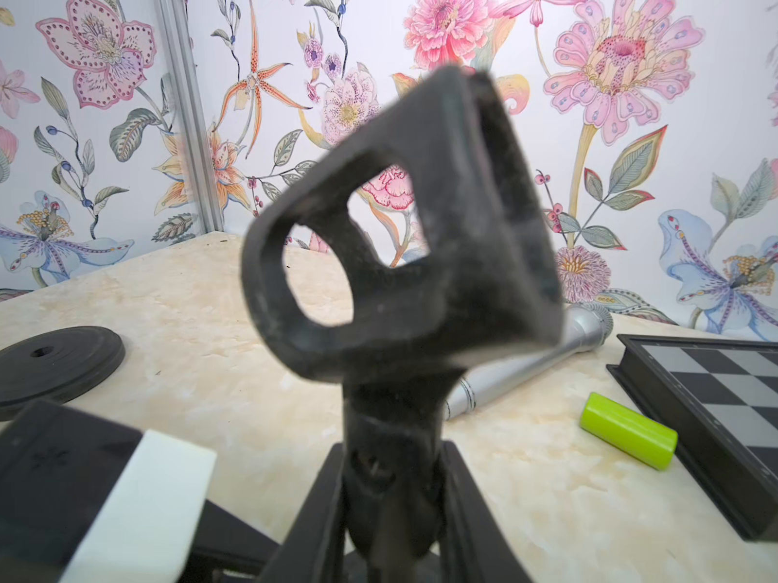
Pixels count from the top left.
[request] What's the horizontal offset of the black disc from the tool tip in this view?
[reply] Close to 31.4 cm to the left.
[request] Determine the axial distance between the fingertips and the black disc.
[reply] Looks like 16.8 cm.
